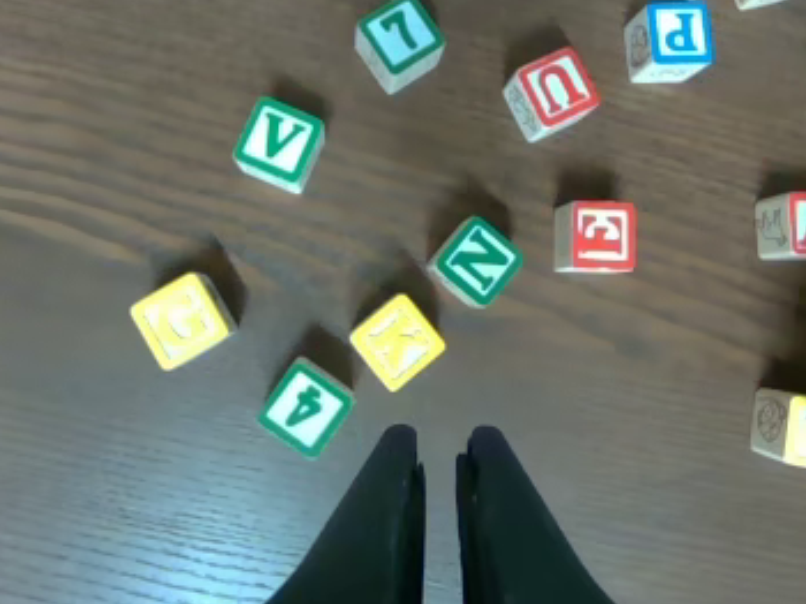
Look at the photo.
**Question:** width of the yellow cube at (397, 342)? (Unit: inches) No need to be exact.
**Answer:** 1 in

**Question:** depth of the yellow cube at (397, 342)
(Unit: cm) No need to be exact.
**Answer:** 31 cm

